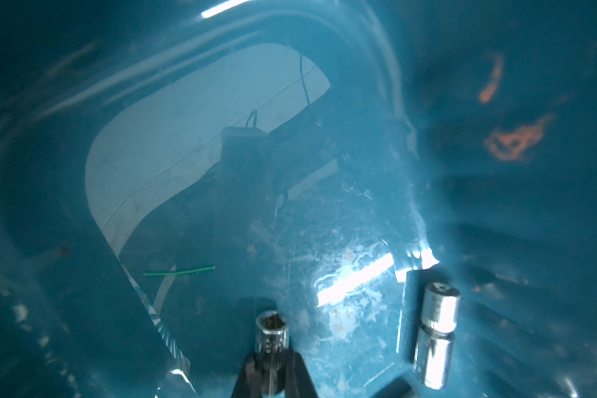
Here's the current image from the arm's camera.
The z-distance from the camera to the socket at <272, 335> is 8.3 centimetres.
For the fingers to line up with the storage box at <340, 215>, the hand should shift 2.4 centimetres to the right.
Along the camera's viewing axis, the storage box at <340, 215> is 8.8 centimetres out.
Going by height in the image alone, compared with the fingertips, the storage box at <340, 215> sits higher.
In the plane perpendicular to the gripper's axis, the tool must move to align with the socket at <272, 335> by 0.0 centimetres to the left and 1.9 centimetres up.
